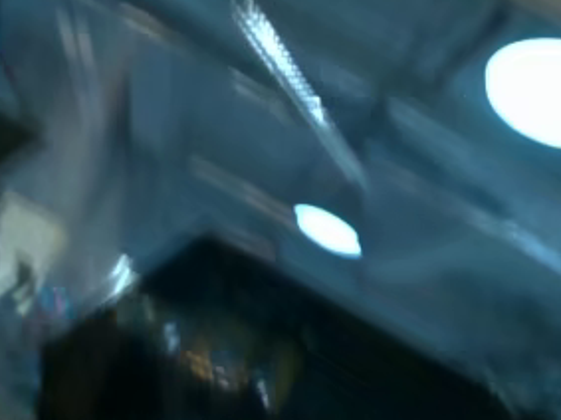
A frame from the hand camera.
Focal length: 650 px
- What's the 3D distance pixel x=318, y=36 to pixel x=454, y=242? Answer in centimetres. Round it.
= 103
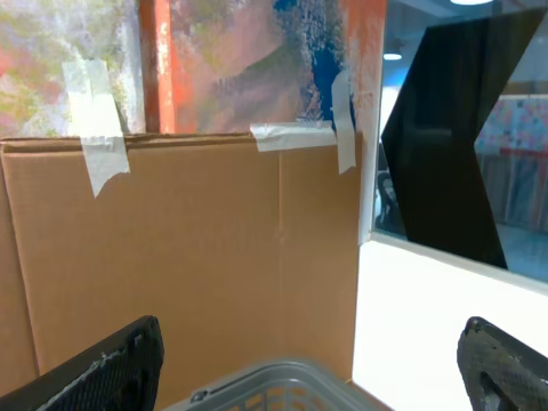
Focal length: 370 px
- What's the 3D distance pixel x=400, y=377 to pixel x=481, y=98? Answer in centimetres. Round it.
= 60
